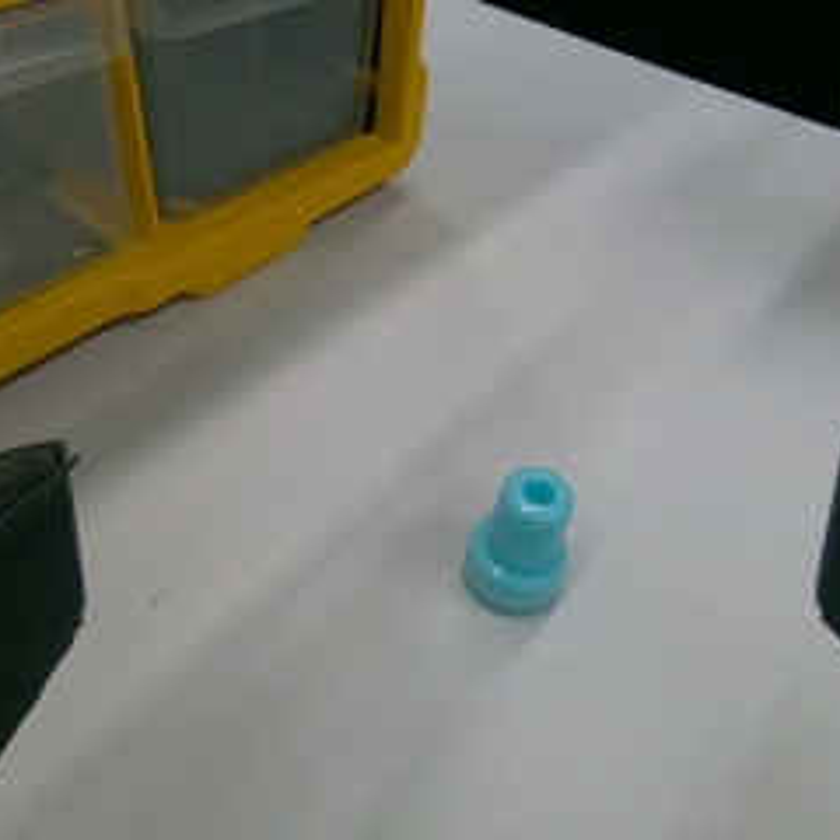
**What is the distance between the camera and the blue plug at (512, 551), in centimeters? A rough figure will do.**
19 centimeters

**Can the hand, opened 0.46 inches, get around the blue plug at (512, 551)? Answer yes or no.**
no

